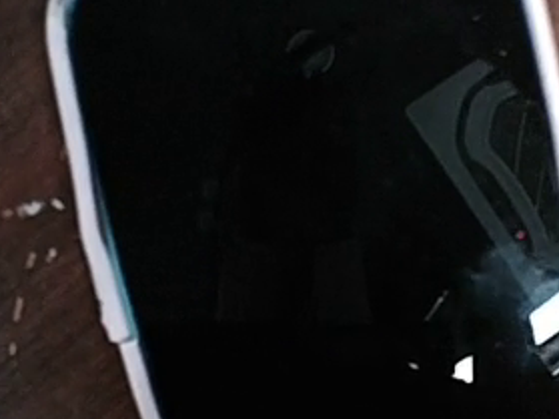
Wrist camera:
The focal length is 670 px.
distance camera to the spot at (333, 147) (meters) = 0.10
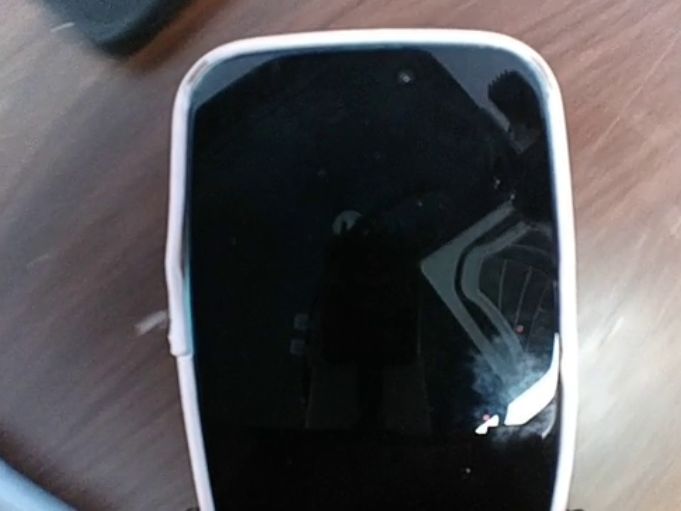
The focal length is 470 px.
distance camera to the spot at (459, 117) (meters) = 0.08
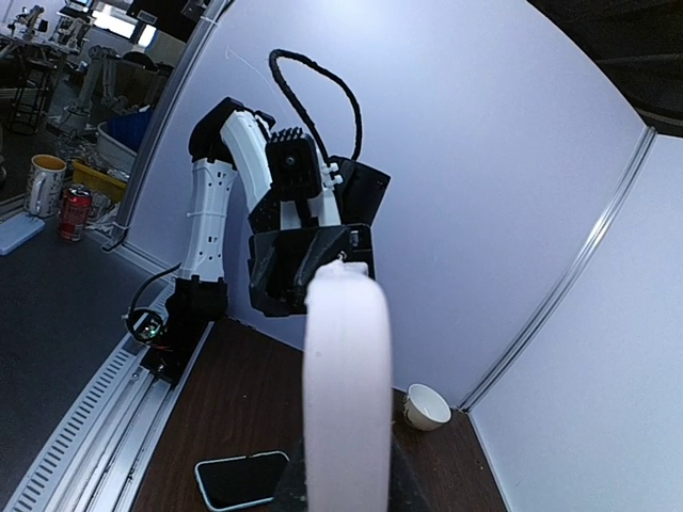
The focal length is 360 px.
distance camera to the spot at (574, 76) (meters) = 0.65
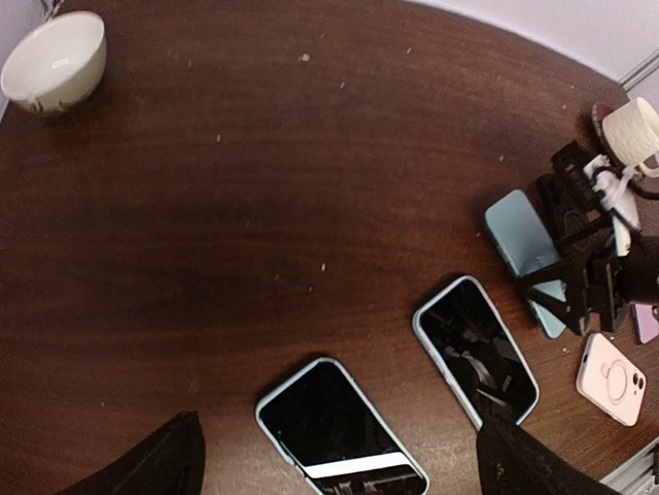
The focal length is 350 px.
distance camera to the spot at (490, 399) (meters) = 0.27
